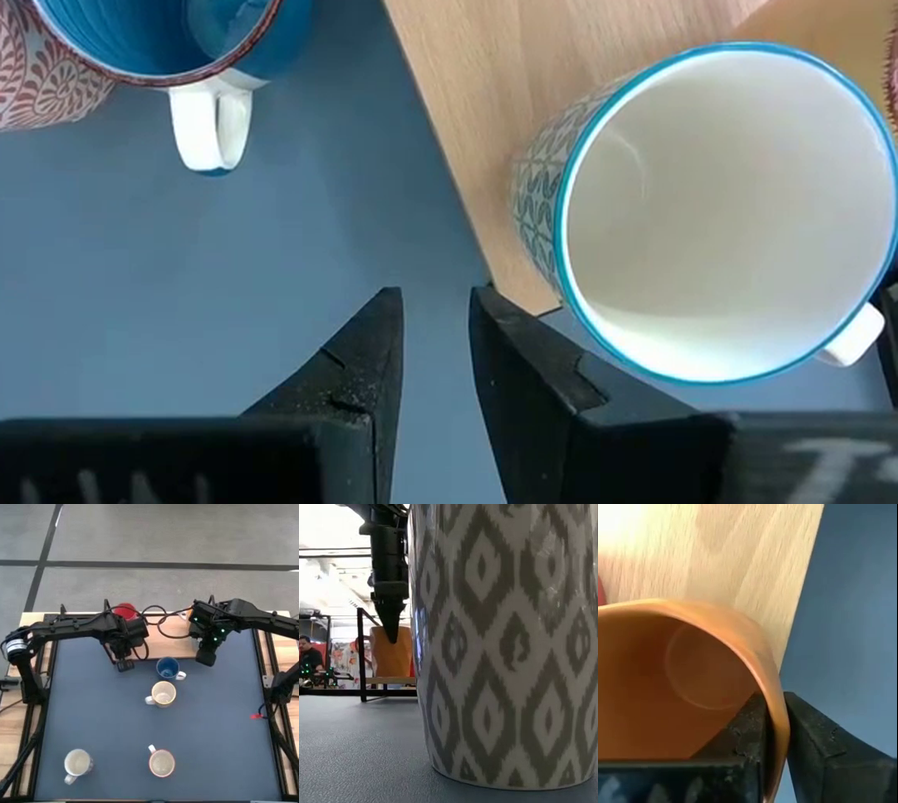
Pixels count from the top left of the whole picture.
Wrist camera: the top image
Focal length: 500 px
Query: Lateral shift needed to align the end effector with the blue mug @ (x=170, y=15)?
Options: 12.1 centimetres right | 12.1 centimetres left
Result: 12.1 centimetres left
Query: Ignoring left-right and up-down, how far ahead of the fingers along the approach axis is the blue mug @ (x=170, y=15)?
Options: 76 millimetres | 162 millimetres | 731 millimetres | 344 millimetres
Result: 162 millimetres
